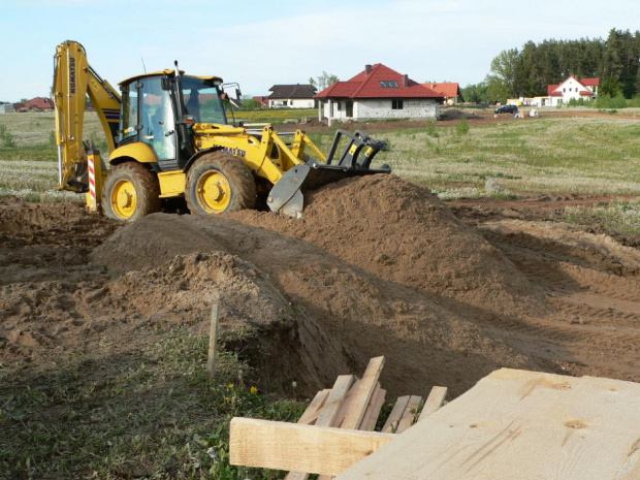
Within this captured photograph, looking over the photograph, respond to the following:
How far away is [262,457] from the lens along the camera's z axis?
2.28 metres

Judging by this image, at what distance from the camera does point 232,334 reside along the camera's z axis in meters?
5.59

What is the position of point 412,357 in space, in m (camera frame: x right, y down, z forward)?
(0.88, 1.12, 7.44)

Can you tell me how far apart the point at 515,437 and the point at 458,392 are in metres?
5.00

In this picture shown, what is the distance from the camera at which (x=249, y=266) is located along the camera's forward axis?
7164 mm

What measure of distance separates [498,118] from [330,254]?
186 feet

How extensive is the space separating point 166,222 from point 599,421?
26.2ft

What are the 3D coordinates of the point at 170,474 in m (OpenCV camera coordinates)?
(-0.75, 1.18, 3.96)

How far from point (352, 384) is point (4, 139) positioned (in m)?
39.8

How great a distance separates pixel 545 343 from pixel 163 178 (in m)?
7.01

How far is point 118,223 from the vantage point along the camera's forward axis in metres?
13.0

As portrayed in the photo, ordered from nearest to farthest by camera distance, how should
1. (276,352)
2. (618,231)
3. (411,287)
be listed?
(276,352) < (411,287) < (618,231)

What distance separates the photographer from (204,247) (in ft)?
29.1

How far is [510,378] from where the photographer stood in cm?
258

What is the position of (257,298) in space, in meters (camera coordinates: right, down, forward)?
(-0.51, 0.48, 6.41)

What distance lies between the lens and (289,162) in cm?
1240

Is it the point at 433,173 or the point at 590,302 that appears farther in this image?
the point at 433,173

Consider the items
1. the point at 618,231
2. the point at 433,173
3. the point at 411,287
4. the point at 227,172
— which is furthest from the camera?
the point at 433,173

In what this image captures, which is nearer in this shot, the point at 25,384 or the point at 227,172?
the point at 25,384

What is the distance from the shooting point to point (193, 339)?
5426 millimetres

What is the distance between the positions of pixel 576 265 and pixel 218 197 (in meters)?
5.44

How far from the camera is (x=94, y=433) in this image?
430cm

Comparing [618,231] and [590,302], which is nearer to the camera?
[590,302]
